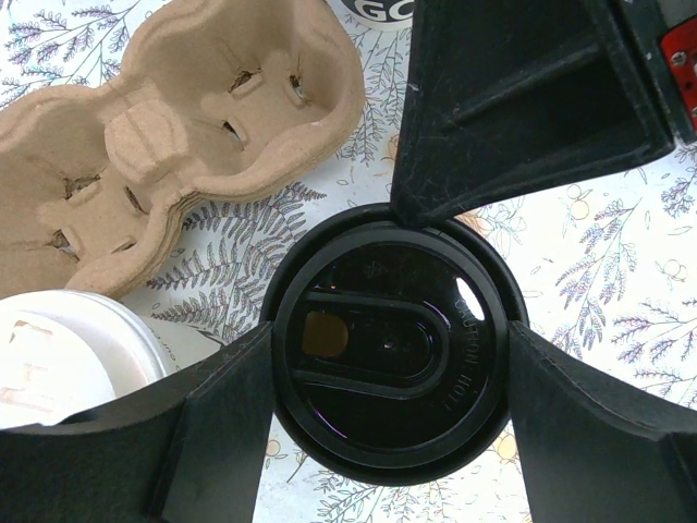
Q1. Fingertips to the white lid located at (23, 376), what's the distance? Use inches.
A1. 4.6

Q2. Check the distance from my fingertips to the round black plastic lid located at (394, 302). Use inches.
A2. 0.5

